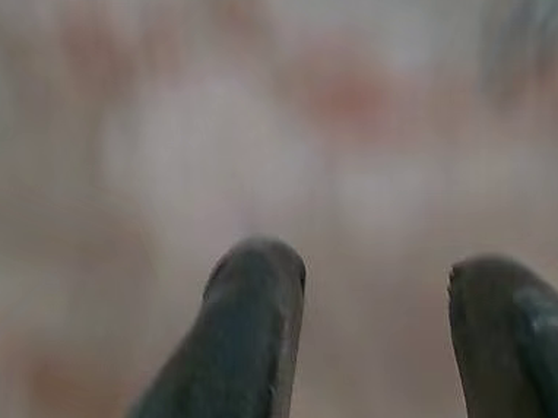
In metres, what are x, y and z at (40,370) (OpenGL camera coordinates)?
(-0.080, -0.054, -0.198)

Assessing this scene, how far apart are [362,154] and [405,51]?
30mm

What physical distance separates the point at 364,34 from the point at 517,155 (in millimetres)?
60

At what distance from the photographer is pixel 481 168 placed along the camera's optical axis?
0.561 feet

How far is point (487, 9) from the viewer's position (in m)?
0.148

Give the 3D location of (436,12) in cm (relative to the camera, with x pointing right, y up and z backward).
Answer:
(4.0, 5.0, -14.8)

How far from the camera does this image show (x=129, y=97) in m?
0.156

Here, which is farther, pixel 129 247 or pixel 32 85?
pixel 129 247

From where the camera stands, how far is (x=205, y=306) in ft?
0.244

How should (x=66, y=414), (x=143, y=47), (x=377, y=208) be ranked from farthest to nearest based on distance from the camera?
(x=66, y=414), (x=377, y=208), (x=143, y=47)

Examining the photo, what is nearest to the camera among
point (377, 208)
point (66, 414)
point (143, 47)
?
point (143, 47)

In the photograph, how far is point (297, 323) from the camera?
85 mm

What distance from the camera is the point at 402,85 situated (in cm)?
15.7

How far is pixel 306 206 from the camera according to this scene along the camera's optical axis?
17.3 centimetres

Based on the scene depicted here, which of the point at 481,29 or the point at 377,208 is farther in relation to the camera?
the point at 377,208

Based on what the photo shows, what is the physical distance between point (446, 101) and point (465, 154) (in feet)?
0.059

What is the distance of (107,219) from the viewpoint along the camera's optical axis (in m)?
0.173

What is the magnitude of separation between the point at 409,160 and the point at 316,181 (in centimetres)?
2.8

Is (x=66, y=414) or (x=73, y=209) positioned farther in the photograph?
(x=66, y=414)

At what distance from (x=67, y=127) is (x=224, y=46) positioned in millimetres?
47

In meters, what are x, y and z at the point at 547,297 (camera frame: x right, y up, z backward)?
(0.035, -0.011, -0.073)

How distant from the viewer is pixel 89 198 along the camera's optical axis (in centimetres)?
16.9
